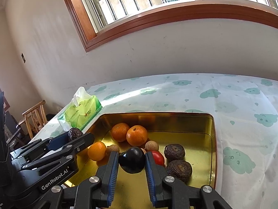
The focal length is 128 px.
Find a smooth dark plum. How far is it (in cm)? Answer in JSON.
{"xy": [132, 161], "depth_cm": 11.1}
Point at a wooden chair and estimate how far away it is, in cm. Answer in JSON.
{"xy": [35, 118], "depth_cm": 106.9}
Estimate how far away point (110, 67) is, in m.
0.766
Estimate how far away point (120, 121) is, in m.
0.281
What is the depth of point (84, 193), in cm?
6.3
